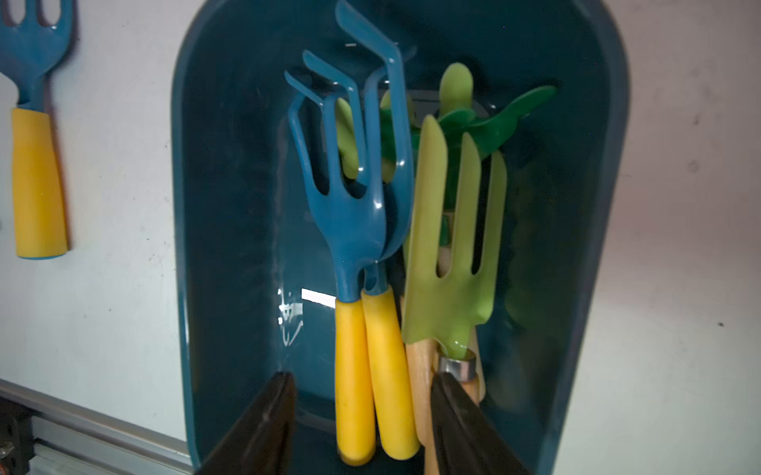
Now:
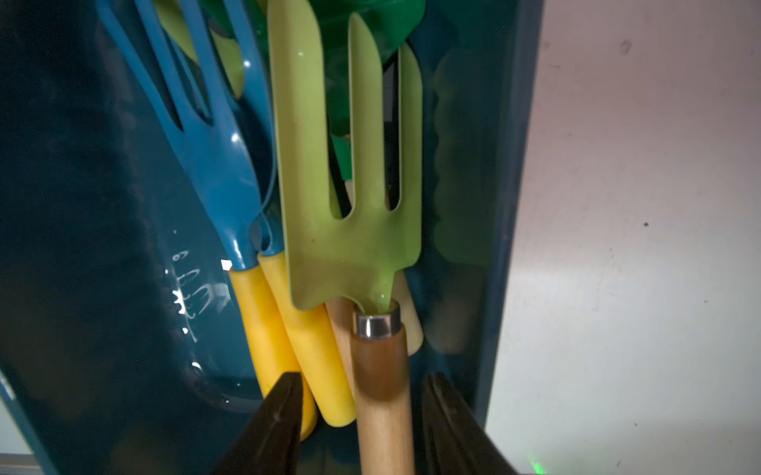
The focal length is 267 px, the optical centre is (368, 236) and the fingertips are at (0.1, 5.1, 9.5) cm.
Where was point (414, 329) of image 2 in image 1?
[481, 380]
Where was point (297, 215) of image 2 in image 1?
[414, 269]
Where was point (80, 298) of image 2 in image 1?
[227, 302]
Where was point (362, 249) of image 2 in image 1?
[449, 302]
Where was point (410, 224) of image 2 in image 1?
[485, 288]
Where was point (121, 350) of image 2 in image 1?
[239, 347]
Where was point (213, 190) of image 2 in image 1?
[343, 242]
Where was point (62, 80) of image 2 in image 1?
[250, 152]
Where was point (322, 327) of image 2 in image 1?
[401, 362]
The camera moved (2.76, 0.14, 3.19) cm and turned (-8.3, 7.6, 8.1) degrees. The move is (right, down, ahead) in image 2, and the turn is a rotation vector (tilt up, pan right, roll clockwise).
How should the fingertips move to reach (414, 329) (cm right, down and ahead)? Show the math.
Match in image 1: (481, 380)
Lens distortion: small
Without the rotation = (481, 380) rotated by (8.3, -7.6, -8.1) degrees = (450, 315)
Shift in x = 450 - 414 = 36 px
Pixels from centre = 450 - 368 = 82 px
Depth = (focal length × move right - pixels from centre × move ahead) / shift = (267 × 2.76 - 82 × 3.19) / 36 = (736.92 - 261.58) / 36 = 475.34 / 36 = 13.2 cm
Right of the camera ≈ 2.3 cm
Down from the camera ≈ 4.3 cm
From the fingertips = (right, down, depth) - fingertips = (2.3, 4.3, 13.2) - (0.1, 5.1, 9.5) = (2.2, -0.8, 3.7) cm
Between the fingers? no
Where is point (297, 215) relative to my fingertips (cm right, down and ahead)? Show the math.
Match in image 1: (414, 269)
Lens distortion: small
Without the rotation = (414, 269) rotated by (8.3, -7.6, -8.1) degrees = (379, 226)
Shift in x = 379 - 297 = 82 px
Pixels from centre = 379 - 368 = 11 px
Depth = (focal length × move right - pixels from centre × move ahead) / shift = (267 × 2.76 - 11 × 3.19) / 82 = (736.92 - 35.09) / 82 = 701.83 / 82 = 8.6 cm
Right of the camera = (x - centre x) × depth / focal length = (297 - 368) × 8.6 / 267 = -2.3 cm
Down from the camera = (y - centre y) × depth / focal length = (215 - 236) × 8.6 / 267 = -0.7 cm
From the fingertips = (right, down, depth) - fingertips = (-2.3, -0.7, 8.6) - (0.1, 5.1, 9.5) = (-2.4, -5.8, -0.9) cm
Between the fingers? no
